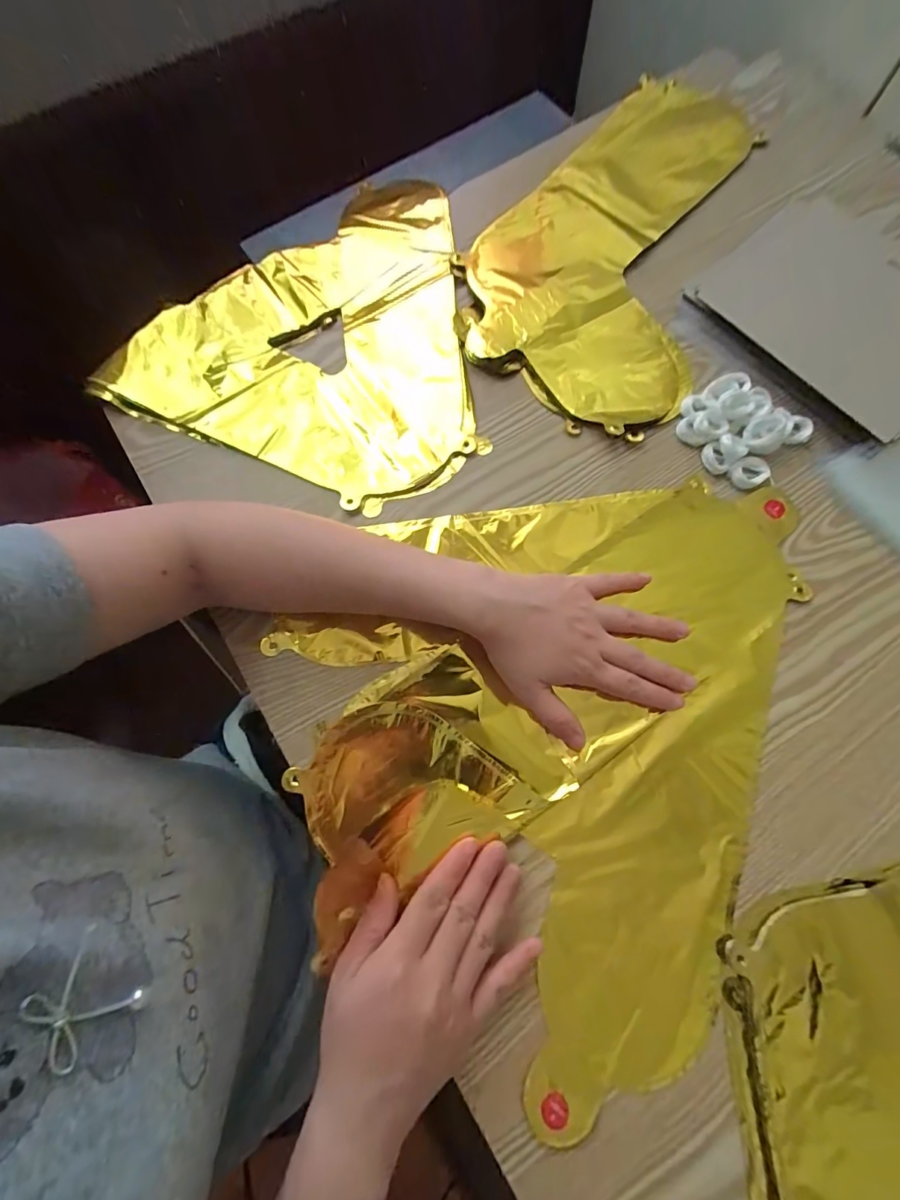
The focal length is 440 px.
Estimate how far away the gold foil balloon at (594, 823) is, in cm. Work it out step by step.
Edges: (550, 503), (550, 1147)
Real span ≈ 45.0 cm
Span in the image = 1147 − 503 = 644 px
Depth = focal length × real span / span in the image = 440 × 45.0 / 644 = 30.7 cm
